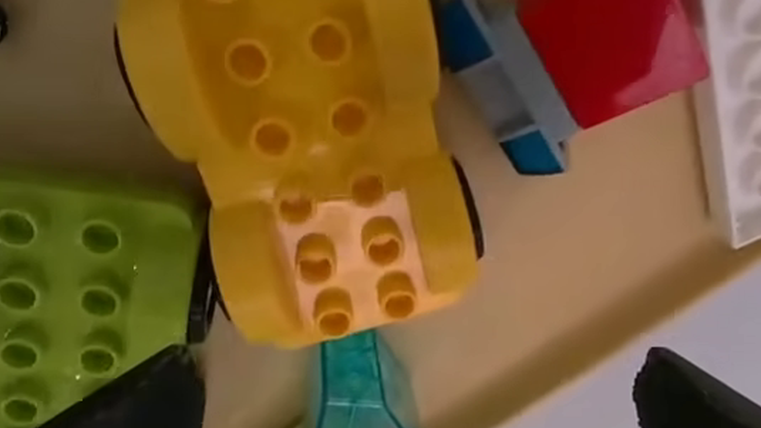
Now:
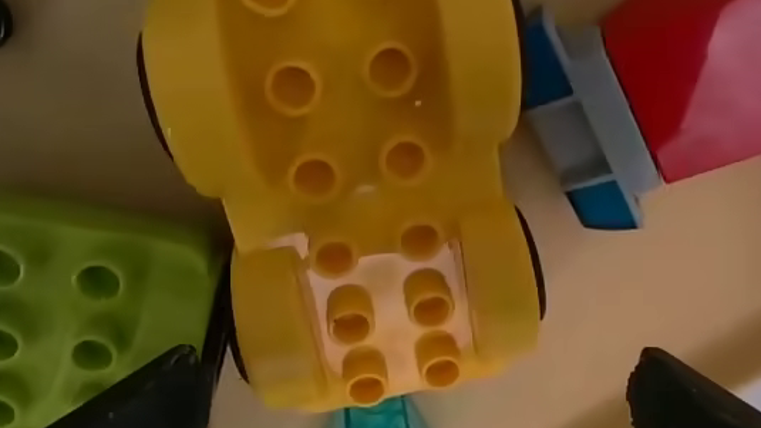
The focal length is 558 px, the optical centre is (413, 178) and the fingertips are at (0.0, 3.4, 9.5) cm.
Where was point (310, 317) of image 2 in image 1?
[280, 262]
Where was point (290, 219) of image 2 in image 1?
[256, 177]
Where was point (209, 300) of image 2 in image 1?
[195, 252]
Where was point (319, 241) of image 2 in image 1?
[282, 194]
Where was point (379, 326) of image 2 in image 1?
[340, 267]
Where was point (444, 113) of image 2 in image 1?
[377, 78]
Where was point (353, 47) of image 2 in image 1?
[295, 25]
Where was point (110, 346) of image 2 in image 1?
[113, 294]
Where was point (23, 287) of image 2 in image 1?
[37, 246]
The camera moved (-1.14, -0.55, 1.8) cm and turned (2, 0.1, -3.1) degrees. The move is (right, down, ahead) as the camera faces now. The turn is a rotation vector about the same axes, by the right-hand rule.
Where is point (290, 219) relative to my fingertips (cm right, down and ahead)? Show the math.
Same point in image 1: (256, 177)
Lens distortion: small
Corrected for the turn = (256, 177) rotated by (-2, -0.1, 3.1) degrees = (255, 188)
Disparity in x = 255 - 290 = -35 px
Pixels from centre = 255 - 413 = -158 px
Depth = (focal length × move right - pixels from centre × move ahead) / disparity = (558 × (-1.14) - (-158) × 1.8) / (-35) = (-636.12 - (-284.4)) / (-35) = -351.72 / (-35) = 10.0 cm
Right of the camera = (x - centre x) × depth / focal length = (290 - 413) × 10.0 / 558 = -2.2 cm
Down from the camera = (y - centre y) × depth / focal length = (219 - 178) × 10.0 / 558 = 0.7 cm
Offset = (right, down, depth) - fingertips = (-2.2, 0.7, 10.0) - (0.0, 3.4, 9.5) = (-2.2, -2.7, 0.5) cm
Between the fingers? no
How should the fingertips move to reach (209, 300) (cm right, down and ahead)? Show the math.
Same point in image 1: (195, 252)
Lens distortion: small
Corrected for the turn = (195, 252) rotated by (-2, -0.1, 3.1) degrees = (189, 260)
Disparity in y = 260 - 300 = -40 px
Pixels from centre = 260 - 178 = 82 px
Depth = (focal length × move down - pixels from centre × move ahead) / disparity = (558 × (-0.55) - 82 × 1.8) / (-40) = (-306.9 - 147.6) / (-40) = -454.5 / (-40) = 11.4 cm
Right of the camera = (x - centre x) × depth / focal length = (209 - 413) × 11.4 / 558 = -4.2 cm
Down from the camera = (y - centre y) × depth / focal length = (300 - 178) × 11.4 / 558 = 2.5 cm
Offset = (right, down, depth) - fingertips = (-4.2, 2.5, 11.4) - (0.0, 3.4, 9.5) = (-4.2, -0.9, 1.9) cm
Between the fingers? no
